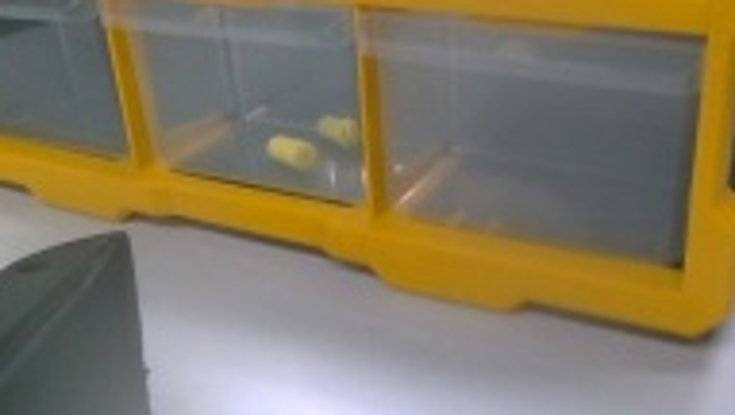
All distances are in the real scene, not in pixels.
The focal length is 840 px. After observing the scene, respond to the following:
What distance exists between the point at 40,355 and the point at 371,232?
24.3cm

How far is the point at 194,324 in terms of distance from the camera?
314mm

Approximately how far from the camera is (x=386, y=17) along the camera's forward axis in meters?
0.285

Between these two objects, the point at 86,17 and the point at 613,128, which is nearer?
the point at 613,128

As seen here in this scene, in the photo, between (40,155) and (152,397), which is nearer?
(152,397)

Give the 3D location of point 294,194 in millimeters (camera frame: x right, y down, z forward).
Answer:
(-29, -6, 348)

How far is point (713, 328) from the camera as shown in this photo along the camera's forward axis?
28.0cm

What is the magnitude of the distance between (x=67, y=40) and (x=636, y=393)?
0.918ft

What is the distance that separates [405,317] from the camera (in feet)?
1.005

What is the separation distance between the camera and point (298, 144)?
0.337 meters

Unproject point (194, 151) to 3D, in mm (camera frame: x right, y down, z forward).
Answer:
(-73, -24, 369)

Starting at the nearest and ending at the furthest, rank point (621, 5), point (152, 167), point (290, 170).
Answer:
point (621, 5)
point (290, 170)
point (152, 167)

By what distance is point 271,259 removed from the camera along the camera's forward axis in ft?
1.149

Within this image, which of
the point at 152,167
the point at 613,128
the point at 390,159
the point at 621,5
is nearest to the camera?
the point at 621,5

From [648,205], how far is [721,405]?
6.8 cm

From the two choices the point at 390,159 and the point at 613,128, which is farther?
the point at 390,159

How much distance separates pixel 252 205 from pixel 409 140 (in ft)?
0.260

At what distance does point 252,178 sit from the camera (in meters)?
0.357

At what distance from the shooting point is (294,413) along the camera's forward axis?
266 millimetres

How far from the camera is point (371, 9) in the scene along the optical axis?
287 millimetres

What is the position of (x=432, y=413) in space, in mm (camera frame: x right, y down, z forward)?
(21, 64, 259)

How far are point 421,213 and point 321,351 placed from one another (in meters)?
0.065

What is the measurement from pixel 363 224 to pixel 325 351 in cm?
5.4
